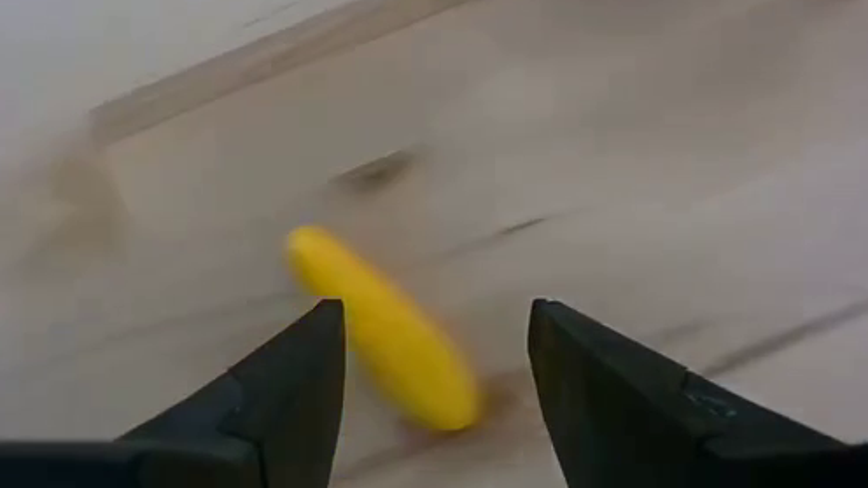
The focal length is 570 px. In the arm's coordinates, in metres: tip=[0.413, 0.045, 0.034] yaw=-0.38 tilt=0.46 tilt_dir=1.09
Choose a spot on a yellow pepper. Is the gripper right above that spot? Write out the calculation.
Yellow pepper: at (387, 333)
Going straight down, the gripper lands at: (421, 314)
Offset right in the image ~ -0.009 m
Offset up in the image ~ -0.005 m
Image right, in the arm's axes = (cos(yaw), sin(yaw)) = (cos(-0.38), sin(-0.38)) = (0.929, -0.371)
Image up, in the arm's axes = (-sin(yaw), cos(yaw)) = (0.371, 0.929)
Move = offset right * image right + offset up * image up = -0.009 * (0.929, -0.371) + (-0.005) * (0.371, 0.929) = (-0.010, -0.001) m
Goal = tip + move = (0.413, 0.045) + (-0.010, -0.001) = (0.403, 0.044) m
Distance to move = sqrt((-0.010)**2 + (-0.001)**2) = 0.010 m
Lined up (within 0.02 m)? 0.010 < 0.02, so yes
